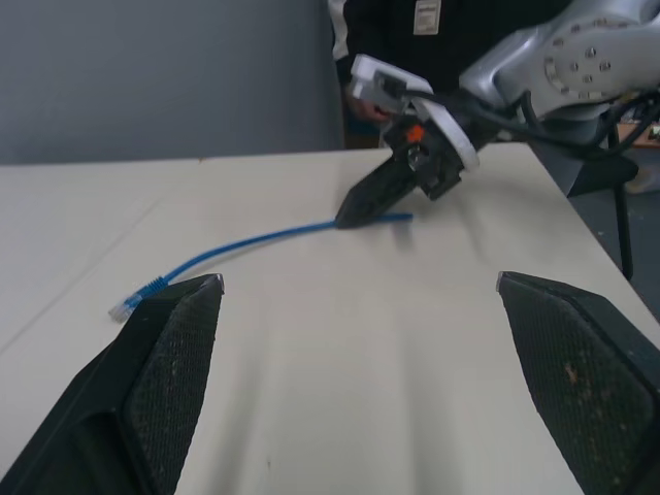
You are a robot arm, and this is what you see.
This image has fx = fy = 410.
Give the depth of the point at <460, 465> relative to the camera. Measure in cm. Somewhere near 18.2 cm.
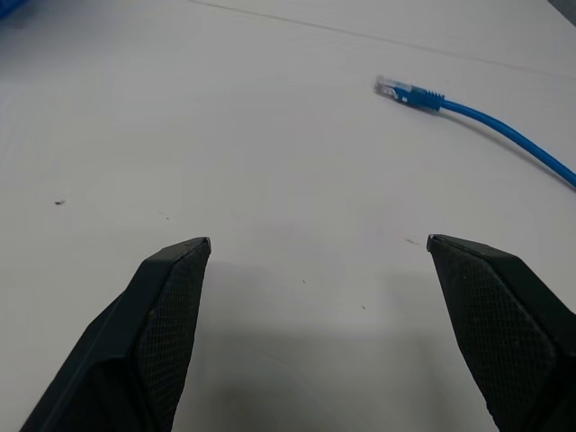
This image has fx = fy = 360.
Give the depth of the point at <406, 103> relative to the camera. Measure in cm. Somewhere near 20.4 cm.
